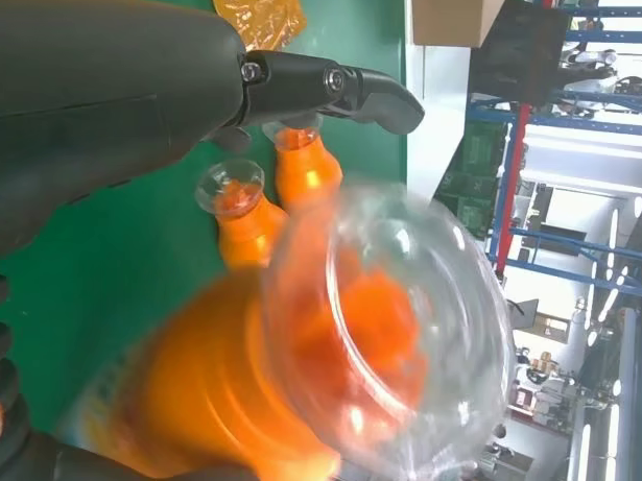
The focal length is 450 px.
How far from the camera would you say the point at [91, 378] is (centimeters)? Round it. 33 centimeters from the camera.
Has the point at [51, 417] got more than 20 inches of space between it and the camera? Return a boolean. False
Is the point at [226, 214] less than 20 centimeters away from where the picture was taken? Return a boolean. False
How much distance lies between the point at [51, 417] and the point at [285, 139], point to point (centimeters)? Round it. My estimate is 31 centimeters.
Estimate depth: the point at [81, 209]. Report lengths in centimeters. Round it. That's 30 centimeters.
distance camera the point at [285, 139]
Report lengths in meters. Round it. Maybe 0.46 meters.
